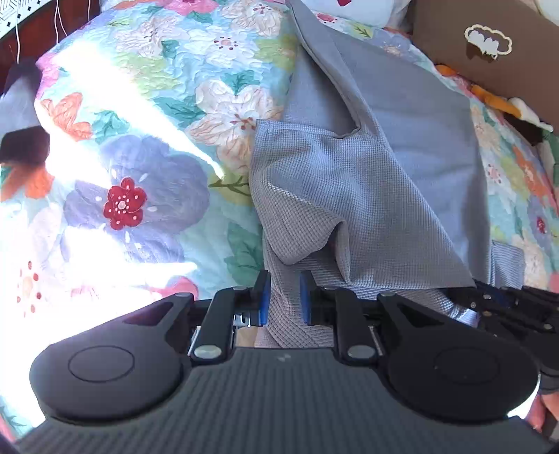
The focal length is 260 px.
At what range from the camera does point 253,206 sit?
0.25m

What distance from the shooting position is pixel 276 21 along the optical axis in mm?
431

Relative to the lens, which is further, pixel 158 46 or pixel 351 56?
pixel 351 56

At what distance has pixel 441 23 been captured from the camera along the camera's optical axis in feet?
1.49

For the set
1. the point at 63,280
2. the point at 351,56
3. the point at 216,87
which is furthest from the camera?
the point at 351,56

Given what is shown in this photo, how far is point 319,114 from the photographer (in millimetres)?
338

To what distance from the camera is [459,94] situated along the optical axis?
1.551 ft

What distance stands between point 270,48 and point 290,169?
31.0cm

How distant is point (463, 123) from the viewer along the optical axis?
43.1 centimetres

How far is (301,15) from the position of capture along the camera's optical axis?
1.344 feet

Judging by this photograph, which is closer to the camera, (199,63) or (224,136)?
(224,136)

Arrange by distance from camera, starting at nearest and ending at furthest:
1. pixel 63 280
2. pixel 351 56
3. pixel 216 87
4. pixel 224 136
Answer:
pixel 63 280 → pixel 224 136 → pixel 216 87 → pixel 351 56

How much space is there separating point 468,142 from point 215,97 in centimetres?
47.0

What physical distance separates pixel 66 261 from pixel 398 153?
0.41 meters

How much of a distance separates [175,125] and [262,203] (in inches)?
6.09

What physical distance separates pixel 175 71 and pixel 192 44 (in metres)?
0.09

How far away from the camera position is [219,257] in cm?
22.0

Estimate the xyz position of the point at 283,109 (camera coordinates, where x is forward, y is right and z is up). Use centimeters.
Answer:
(32.8, 0.2, 14.1)

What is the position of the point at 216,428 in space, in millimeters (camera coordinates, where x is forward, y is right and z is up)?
(37, -13, -42)

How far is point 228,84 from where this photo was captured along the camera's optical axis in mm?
328

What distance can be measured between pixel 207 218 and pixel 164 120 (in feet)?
0.46

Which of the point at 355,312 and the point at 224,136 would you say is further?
the point at 224,136

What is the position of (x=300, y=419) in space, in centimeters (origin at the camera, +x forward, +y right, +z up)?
(4.1, 0.4, -4.1)
